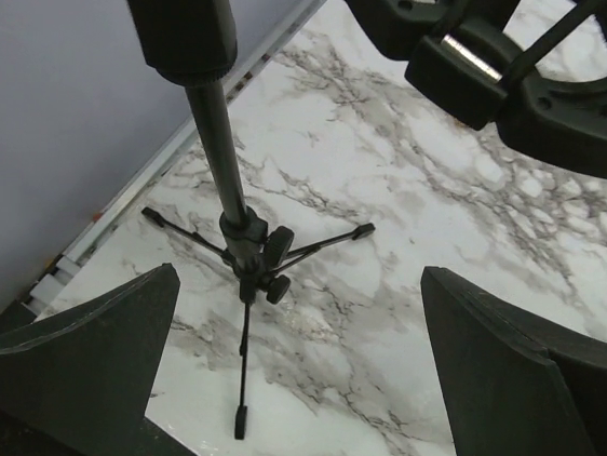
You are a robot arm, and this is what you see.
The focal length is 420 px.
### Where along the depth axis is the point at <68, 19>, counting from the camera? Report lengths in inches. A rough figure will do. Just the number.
11

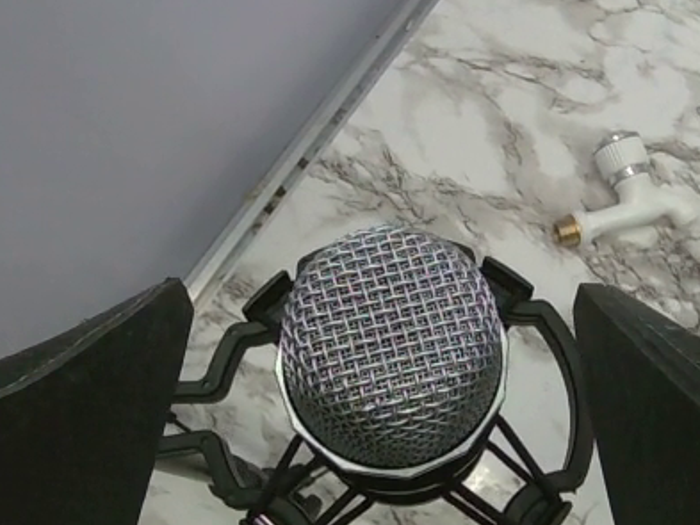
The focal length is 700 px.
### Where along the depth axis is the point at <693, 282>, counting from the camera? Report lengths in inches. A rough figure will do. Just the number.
20

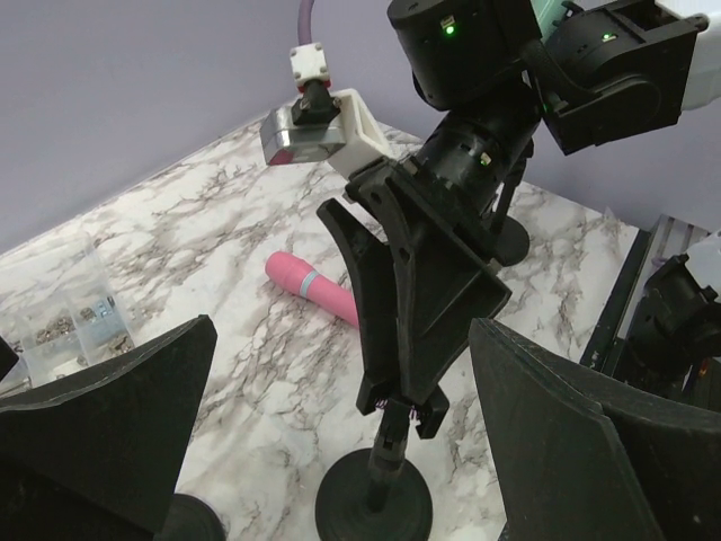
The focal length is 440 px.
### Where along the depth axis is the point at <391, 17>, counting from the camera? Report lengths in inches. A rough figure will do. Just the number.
9

